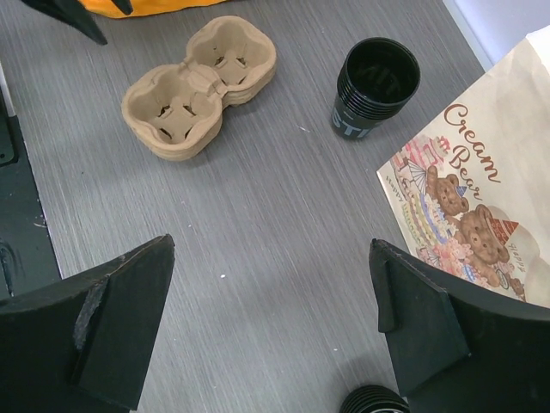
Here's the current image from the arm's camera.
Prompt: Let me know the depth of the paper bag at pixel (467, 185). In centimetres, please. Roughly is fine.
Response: 33 centimetres.

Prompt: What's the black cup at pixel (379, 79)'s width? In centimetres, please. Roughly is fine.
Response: 8 centimetres.

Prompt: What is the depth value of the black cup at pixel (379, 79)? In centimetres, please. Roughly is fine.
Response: 45 centimetres.

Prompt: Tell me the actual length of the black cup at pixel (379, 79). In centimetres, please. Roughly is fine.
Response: 13 centimetres.

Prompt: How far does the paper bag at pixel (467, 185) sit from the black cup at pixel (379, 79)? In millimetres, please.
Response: 196 millimetres.

